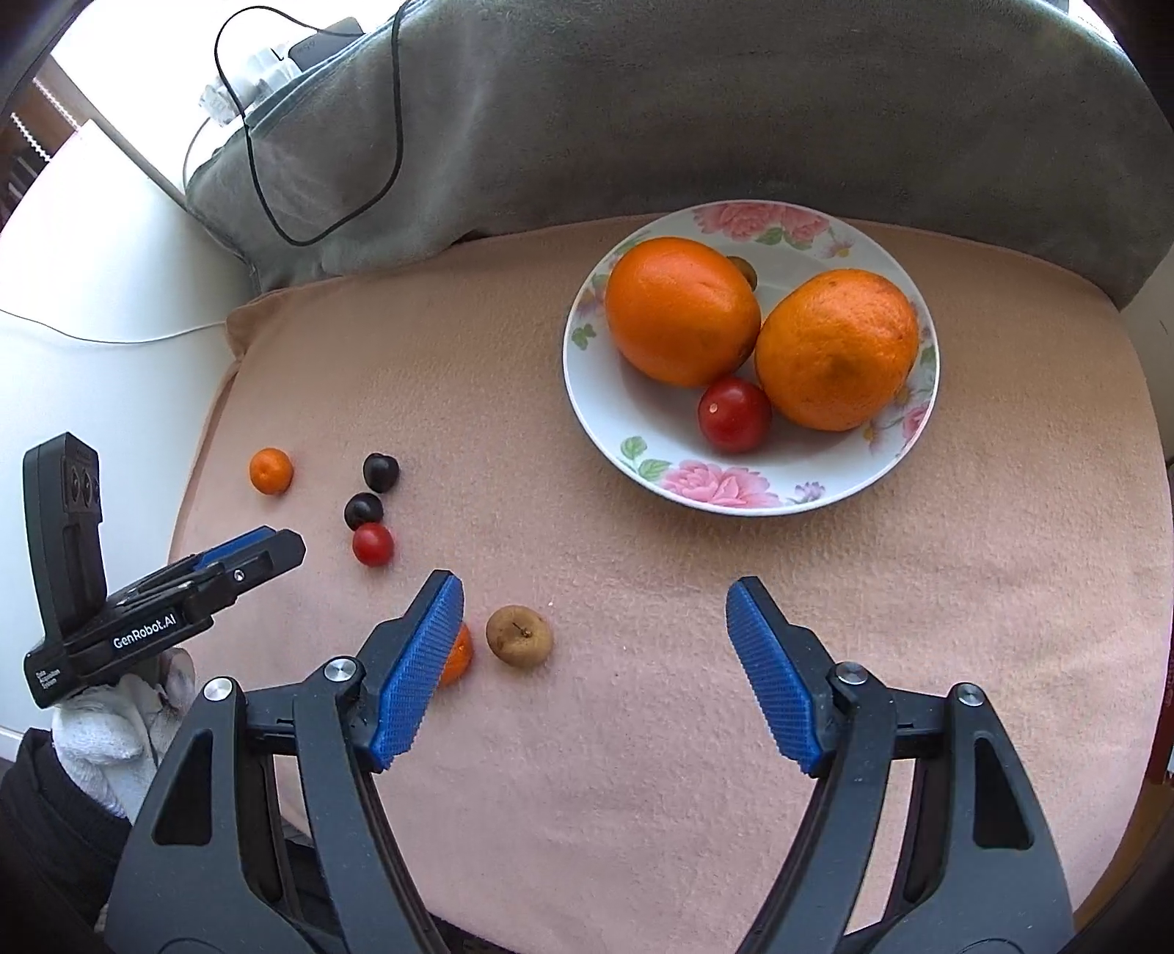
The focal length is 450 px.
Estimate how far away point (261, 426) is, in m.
0.338
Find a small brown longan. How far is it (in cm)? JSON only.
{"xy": [519, 637], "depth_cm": 17.5}
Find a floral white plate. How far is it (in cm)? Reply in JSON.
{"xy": [642, 422], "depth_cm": 20.1}
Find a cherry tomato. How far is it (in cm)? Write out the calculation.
Location: (735, 409)
Endpoints: (700, 401), (768, 430)
Size in the image = √((768 − 700)² + (430 − 401)²) = 74 px
True size ≈ 3.1 cm
Depth = focal length × true size ÷ size in the image = 450 × 3.1 ÷ 74 = 18.9 cm
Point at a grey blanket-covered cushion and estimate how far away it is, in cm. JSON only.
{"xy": [727, 111], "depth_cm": 16.6}
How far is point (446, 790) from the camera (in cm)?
17.4
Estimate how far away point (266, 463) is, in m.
0.280
